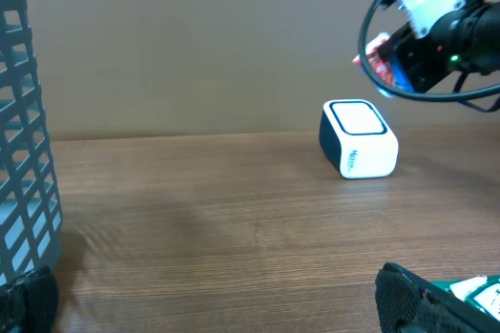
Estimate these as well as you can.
Prompt: Relative to the TCP, is the small white box at (358, 141) off to the right? Return a boolean.
Response: true

Prompt: Determine the axial distance between the fingertips and the small white box at (358, 141). Tell me briefly.
Response: 35.3 cm forward.

